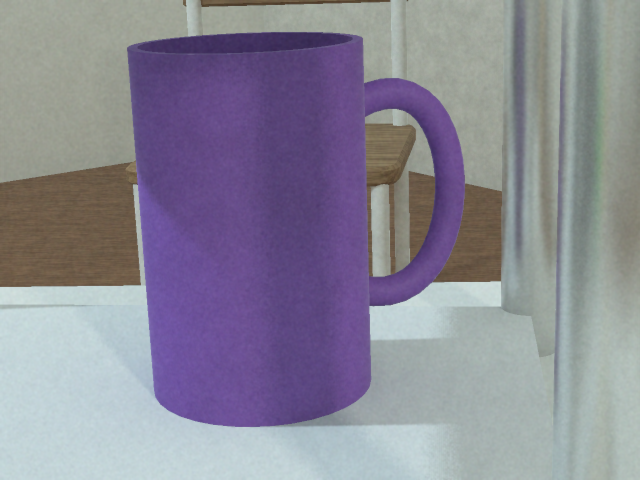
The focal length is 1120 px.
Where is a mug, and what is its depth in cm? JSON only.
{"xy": [270, 220], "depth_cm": 32.0}
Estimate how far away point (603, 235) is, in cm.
18.2
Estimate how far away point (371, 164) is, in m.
1.722
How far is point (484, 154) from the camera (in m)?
3.592
